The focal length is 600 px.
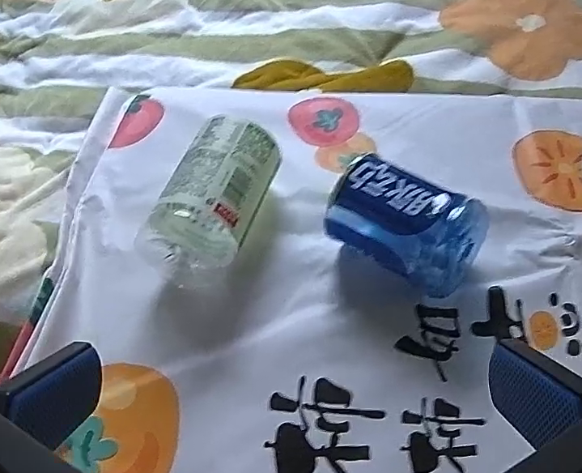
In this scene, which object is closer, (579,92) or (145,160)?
(145,160)

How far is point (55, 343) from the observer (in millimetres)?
352

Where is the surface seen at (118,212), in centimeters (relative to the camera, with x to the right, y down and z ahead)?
(-13.0, -1.7, 44.3)

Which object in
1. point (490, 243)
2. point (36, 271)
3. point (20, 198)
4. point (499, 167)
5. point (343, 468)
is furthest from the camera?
point (20, 198)

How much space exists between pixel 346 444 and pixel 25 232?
519mm

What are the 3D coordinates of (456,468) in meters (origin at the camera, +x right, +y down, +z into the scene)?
(0.090, 0.128, 0.307)

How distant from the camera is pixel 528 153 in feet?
1.465

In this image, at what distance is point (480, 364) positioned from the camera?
1.133 ft

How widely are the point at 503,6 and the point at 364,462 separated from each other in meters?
0.823

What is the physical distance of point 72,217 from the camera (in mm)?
430

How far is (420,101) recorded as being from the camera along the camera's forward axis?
1.635ft

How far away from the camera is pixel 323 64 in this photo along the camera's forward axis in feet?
2.768

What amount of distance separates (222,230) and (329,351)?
0.097 meters

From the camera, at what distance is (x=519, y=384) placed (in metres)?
0.125

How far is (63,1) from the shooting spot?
1.040 m

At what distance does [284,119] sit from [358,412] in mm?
257

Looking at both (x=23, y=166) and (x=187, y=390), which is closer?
(x=187, y=390)

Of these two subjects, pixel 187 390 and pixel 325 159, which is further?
pixel 325 159

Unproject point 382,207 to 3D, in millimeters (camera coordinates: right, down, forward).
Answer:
(53, -17, 352)

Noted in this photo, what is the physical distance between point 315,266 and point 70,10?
34.06 inches

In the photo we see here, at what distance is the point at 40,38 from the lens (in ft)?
3.188

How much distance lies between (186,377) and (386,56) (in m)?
0.634

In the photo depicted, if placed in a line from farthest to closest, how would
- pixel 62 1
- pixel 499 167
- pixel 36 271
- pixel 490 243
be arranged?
pixel 62 1
pixel 36 271
pixel 499 167
pixel 490 243
